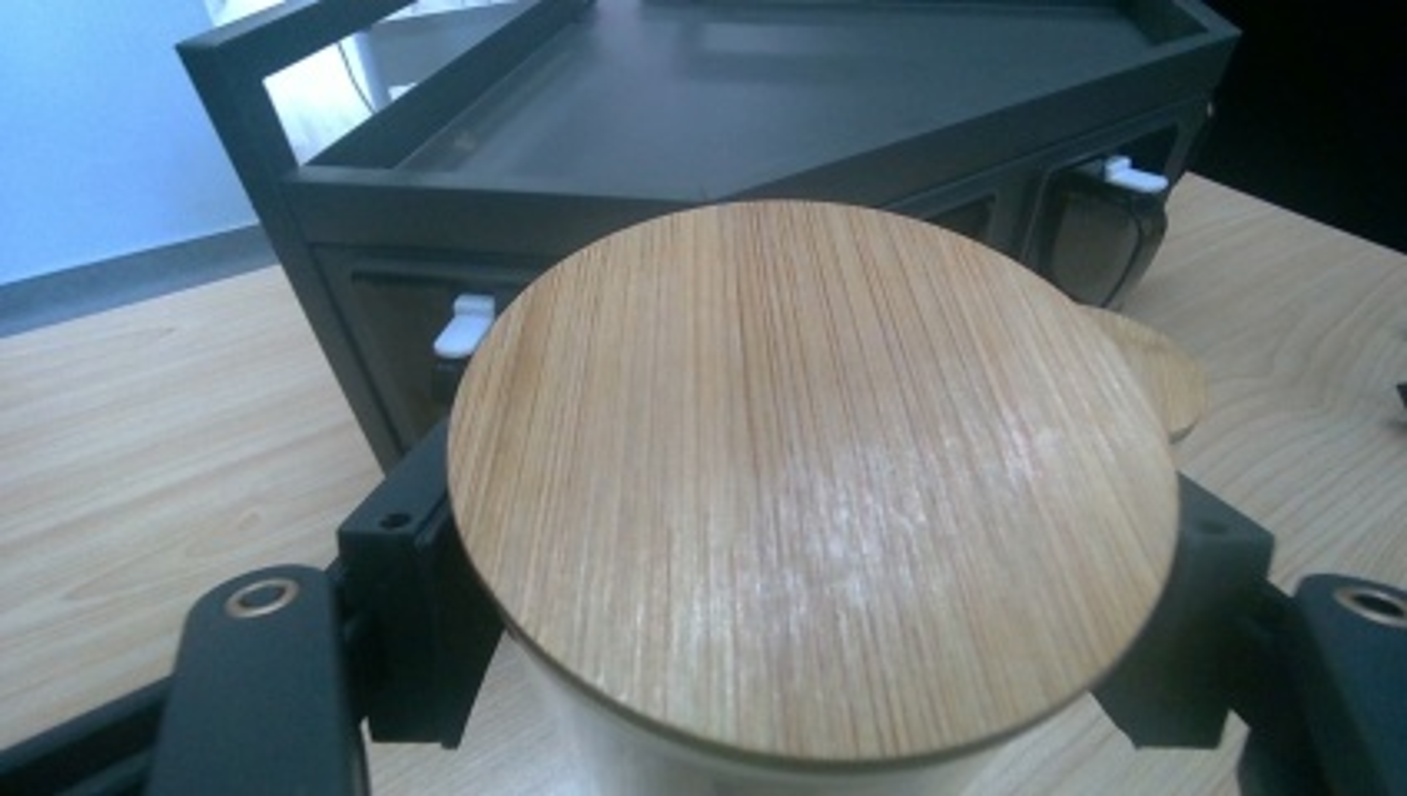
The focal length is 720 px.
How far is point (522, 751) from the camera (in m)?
0.23
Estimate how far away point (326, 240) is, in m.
0.21
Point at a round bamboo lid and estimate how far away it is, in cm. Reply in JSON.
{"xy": [814, 482], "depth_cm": 5.9}
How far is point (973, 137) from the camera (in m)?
0.23
